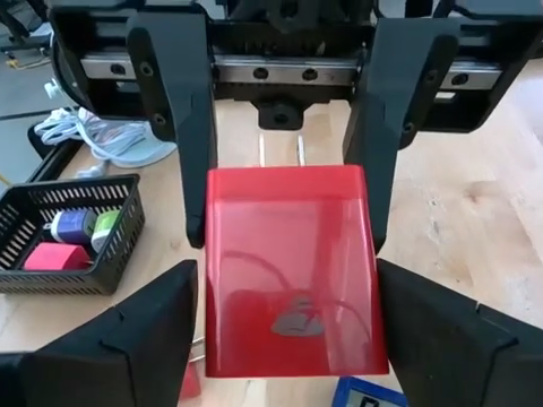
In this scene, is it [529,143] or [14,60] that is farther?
[14,60]

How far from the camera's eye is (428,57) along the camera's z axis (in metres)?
0.131

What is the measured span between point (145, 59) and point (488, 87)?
138 mm

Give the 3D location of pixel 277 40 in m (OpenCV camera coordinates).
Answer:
(0.002, -0.065, 0.146)

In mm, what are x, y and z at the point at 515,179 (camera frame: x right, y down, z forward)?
(207, -21, 325)

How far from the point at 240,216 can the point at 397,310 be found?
0.046 m

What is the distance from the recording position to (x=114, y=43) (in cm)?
14.2

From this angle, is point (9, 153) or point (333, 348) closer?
point (333, 348)

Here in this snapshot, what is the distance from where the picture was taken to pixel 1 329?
0.298 meters

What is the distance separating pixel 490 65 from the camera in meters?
0.150

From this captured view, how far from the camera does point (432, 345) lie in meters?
0.077

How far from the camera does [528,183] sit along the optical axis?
1.046ft

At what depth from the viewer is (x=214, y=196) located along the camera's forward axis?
4.08 inches

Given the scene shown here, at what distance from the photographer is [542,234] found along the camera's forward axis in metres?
0.282

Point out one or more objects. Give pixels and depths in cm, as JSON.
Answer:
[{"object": "red block", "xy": [291, 271], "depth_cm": 9.7}]

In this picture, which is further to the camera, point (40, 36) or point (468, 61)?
point (40, 36)

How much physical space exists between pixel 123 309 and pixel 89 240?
29.7 centimetres

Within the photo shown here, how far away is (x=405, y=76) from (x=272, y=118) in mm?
64
